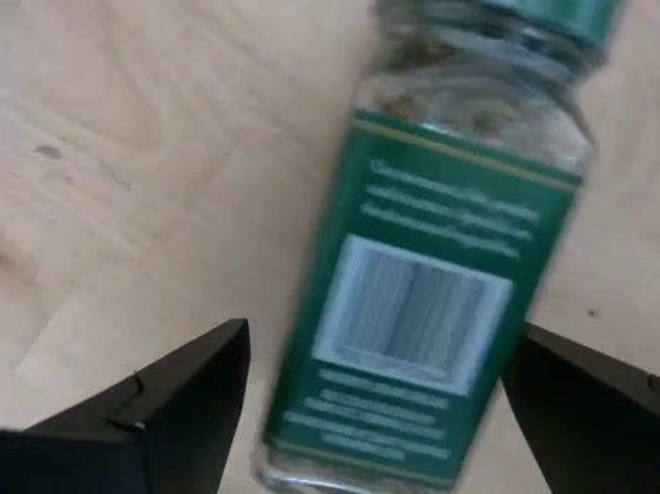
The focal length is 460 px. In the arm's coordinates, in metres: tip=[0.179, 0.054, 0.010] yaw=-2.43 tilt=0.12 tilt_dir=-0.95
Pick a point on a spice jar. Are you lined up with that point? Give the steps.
Spice jar: pixel (439, 283)
Going straight down, the gripper lands at: (371, 334)
Offset right in the image ≈ 0.009 m
Offset up in the image ≈ 0.021 m
Image right, in the arm's axes = (cos(yaw), sin(yaw)) = (cos(-2.43), sin(-2.43)) = (-0.757, -0.653)
Image up, in the arm's axes = (-sin(yaw), cos(yaw)) = (0.653, -0.757)
Move = offset right · image right + offset up · image up = 0.009 · (-0.757, -0.653) + 0.021 · (0.653, -0.757) = (0.007, -0.022) m
Target = tip + move = (0.179, 0.054) + (0.007, -0.022) = (0.186, 0.032) m
Length of the move = √(0.007² + (-0.022)²) = 0.023 m
Lined up (within 0.02 m)? 0.023 ≥ 0.02, so no
